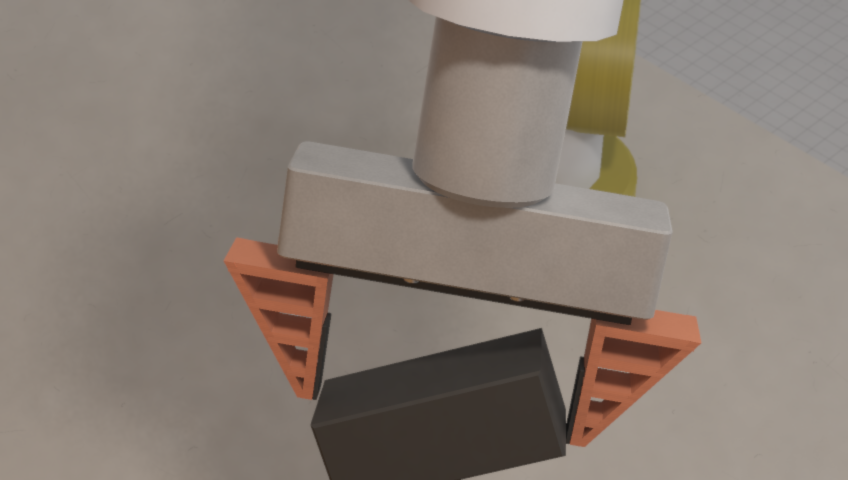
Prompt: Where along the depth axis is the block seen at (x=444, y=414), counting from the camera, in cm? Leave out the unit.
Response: 52.2

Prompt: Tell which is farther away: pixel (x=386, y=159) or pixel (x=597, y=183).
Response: pixel (x=597, y=183)

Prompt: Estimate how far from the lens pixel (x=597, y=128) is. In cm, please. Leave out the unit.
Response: 94.8

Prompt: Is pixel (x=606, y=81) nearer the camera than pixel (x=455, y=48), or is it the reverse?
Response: pixel (x=455, y=48)

